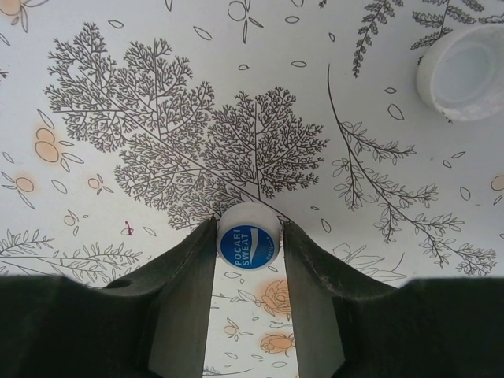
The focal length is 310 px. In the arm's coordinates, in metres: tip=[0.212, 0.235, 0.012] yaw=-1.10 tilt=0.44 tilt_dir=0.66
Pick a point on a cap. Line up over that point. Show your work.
Cap: at (248, 243)
Where the gripper would land: (249, 227)
Offset right in the picture ≈ 0.001 m
Offset up in the picture ≈ 0.002 m
Picture right, in the arm's axes = (cos(yaw), sin(yaw)) = (cos(-1.10), sin(-1.10)) = (0.454, -0.891)
Picture up, in the arm's axes = (-sin(yaw), cos(yaw)) = (0.891, 0.454)
Move = offset right * picture right + offset up * picture up = 0.001 * (0.454, -0.891) + 0.002 * (0.891, 0.454) = (0.002, 0.000) m
New position = tip + move = (0.212, 0.235) + (0.002, 0.000) = (0.214, 0.235) m
Distance to move = sqrt(0.002^2 + 0.000^2) = 0.002 m
Already lined up (within 0.02 m)? 0.002 < 0.02, so yes
